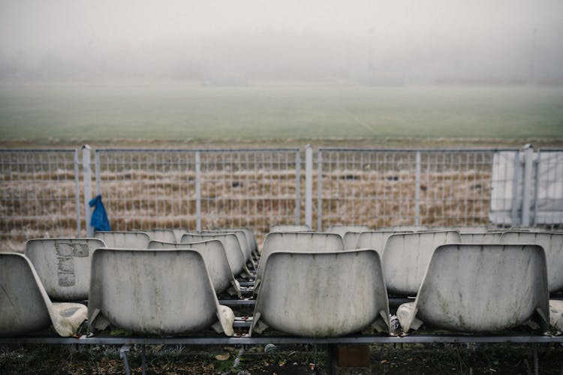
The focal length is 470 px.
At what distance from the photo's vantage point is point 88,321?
1.98m

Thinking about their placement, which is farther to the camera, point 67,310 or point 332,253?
point 67,310

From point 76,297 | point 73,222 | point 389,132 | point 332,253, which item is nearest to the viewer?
point 332,253

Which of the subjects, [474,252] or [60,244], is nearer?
[474,252]

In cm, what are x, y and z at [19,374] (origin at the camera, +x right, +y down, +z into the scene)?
(-150, 107, 269)

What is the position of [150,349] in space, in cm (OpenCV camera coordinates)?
(-83, 104, 300)

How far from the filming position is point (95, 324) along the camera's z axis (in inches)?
79.0

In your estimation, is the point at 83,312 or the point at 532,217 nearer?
the point at 83,312

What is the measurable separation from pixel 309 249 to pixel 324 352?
825 mm

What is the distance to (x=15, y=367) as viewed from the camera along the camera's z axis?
279 cm

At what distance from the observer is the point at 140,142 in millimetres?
14172

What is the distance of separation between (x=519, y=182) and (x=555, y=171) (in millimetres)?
649

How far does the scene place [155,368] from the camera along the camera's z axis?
2861 millimetres

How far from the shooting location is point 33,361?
2.88m

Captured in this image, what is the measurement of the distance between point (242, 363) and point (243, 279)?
565 millimetres

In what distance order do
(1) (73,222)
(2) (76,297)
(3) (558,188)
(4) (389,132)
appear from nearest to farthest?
(2) (76,297) < (3) (558,188) < (1) (73,222) < (4) (389,132)

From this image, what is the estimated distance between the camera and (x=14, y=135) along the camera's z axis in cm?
1273

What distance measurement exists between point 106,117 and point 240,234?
1176 cm

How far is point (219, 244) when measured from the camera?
2.45 metres

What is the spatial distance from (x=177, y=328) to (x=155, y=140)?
12820mm

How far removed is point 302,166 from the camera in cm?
1462

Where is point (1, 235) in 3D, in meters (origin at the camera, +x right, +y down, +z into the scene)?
(-4.14, 0.72, 6.97)

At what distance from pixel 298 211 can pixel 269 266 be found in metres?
4.51
